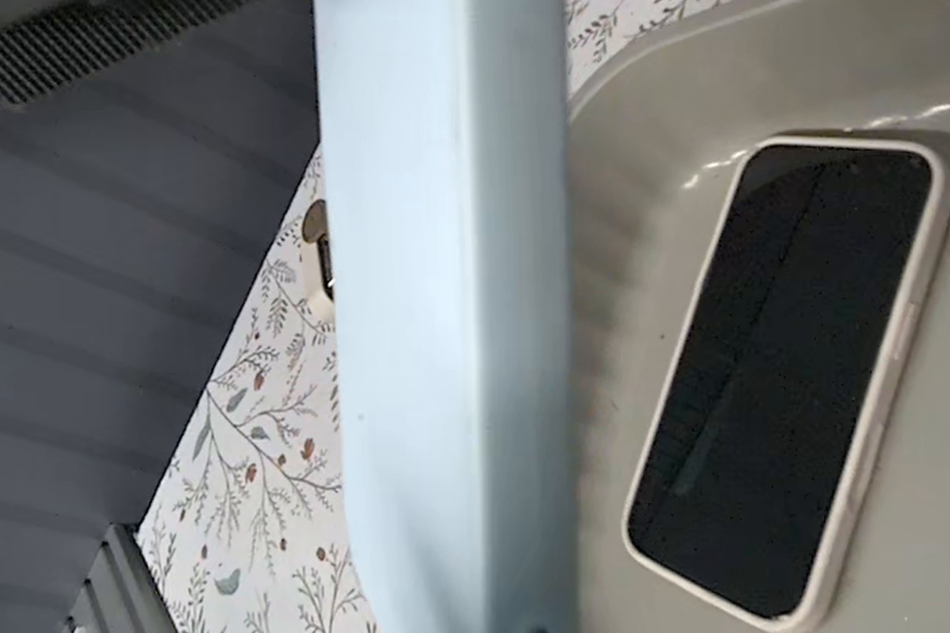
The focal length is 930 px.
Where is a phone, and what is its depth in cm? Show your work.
Position in the image: (812, 282)
Endpoints: (713, 602), (859, 137)
Size in pixels = sqrt((859 - 713)^2 + (602 - 137)^2) = 487 px
Physical size: about 15.4 cm
Depth = focal length * physical size / size in pixels = 930 * 15.4 / 487 = 29.4 cm
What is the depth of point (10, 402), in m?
0.61
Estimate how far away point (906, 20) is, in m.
0.28
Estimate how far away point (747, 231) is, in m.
0.34
